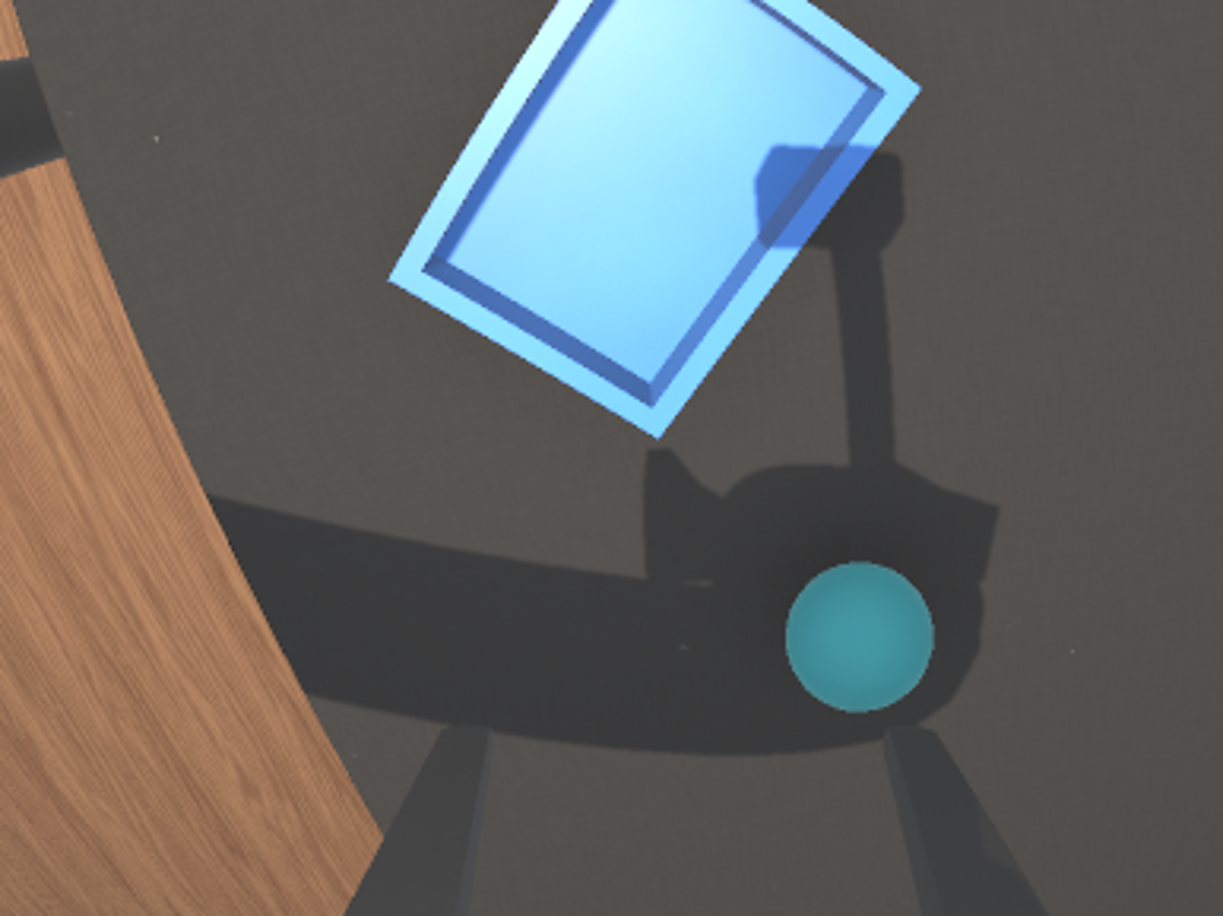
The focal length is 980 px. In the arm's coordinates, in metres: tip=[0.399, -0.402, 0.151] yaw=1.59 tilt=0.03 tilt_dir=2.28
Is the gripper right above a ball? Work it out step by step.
Ball: pixel (860, 635)
Where the gripper would land: (649, 328)
Gap right in the picture ≈ 0.074 m
Gap up in the picture ≈ -0.095 m
Picture right, in the arm's axes = (cos(yaw), sin(yaw)) = (cos(1.59), sin(1.59)) = (-0.019, 1.000)
Picture up, in the arm's axes = (-sin(yaw), cos(yaw)) = (-1.000, -0.019)
Move = gap right * picture right + gap up * picture up = 0.074 * (-0.019, 1.000) + (-0.095) * (-1.000, -0.019) = (0.094, 0.076) m
New position = tip + move = (0.399, -0.402) + (0.094, 0.076) = (0.493, -0.326) m
Length of the move = sqrt(0.094^2 + 0.076^2) = 0.121 m
Lined up (within 0.02 m)? 0.121 >= 0.02, so no
